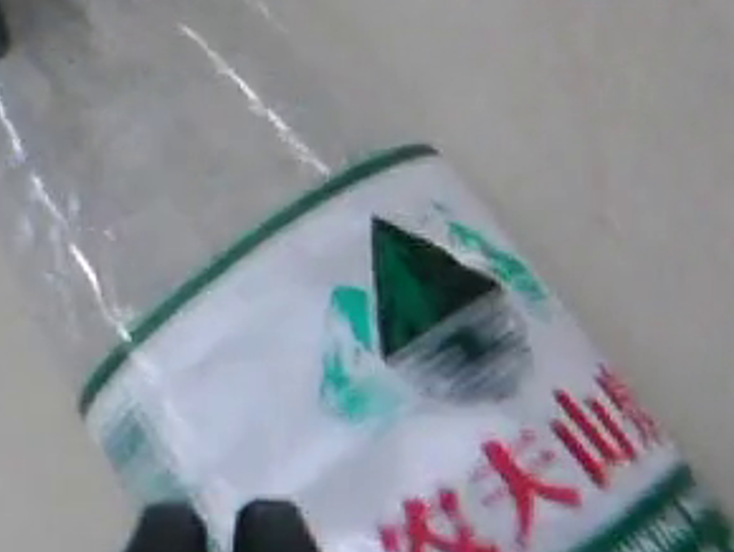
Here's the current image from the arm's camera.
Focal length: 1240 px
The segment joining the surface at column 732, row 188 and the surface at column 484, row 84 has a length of 4.3 cm.
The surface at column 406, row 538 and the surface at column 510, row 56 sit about 9.8 cm from each other.
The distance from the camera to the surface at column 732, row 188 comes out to 20.4 cm.
